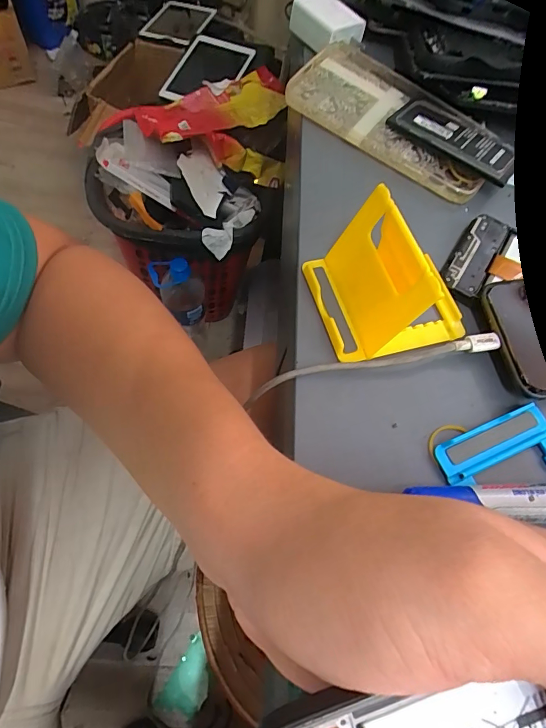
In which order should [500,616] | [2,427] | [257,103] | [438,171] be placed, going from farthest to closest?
[257,103], [2,427], [438,171], [500,616]

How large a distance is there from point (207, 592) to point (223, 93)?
840mm

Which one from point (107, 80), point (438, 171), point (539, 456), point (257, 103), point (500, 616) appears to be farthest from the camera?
point (107, 80)

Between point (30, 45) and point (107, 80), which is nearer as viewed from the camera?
point (107, 80)

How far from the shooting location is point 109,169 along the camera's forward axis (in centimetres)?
67.8

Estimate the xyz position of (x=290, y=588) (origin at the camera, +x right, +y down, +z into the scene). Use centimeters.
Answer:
(0.4, 5.5, 10.5)

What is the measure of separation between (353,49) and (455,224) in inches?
7.19

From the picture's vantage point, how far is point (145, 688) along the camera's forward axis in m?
0.73

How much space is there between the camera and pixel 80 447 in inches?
15.49

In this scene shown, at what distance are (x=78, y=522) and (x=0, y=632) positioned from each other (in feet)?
0.30

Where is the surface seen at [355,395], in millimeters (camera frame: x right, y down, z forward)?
(45, 17, 233)

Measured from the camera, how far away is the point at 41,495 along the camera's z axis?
14.83 inches

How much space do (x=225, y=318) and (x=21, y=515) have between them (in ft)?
2.47

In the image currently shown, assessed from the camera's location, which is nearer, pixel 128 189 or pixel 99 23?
pixel 128 189

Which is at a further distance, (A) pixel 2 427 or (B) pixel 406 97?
(A) pixel 2 427

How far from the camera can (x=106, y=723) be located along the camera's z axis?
2.338 ft

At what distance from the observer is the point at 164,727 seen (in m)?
0.71

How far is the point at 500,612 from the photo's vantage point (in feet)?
0.29

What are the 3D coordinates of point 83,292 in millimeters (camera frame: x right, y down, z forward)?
(-112, -42, 251)

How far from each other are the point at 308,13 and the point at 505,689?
1.500ft

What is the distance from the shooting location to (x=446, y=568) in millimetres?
92

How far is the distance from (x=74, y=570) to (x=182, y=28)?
5.060 feet

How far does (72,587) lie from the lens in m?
0.36
